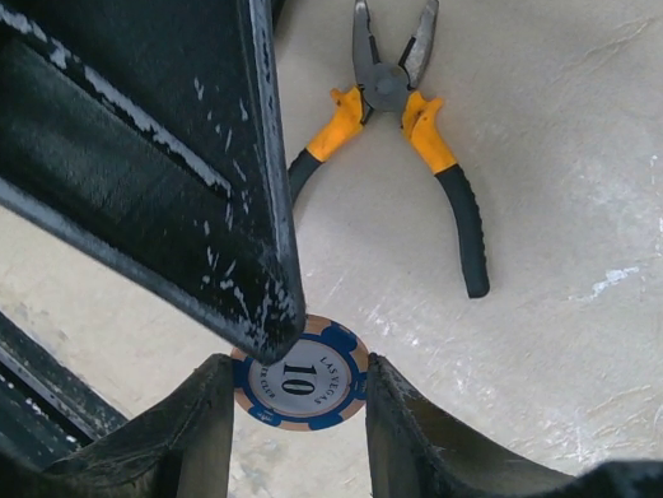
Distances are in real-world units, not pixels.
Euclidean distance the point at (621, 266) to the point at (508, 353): 6 cm
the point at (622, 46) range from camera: 23 cm
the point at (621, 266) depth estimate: 24 cm
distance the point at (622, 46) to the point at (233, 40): 19 cm
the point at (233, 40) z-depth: 10 cm
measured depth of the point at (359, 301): 28 cm
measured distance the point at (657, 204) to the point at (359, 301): 14 cm
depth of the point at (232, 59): 10 cm
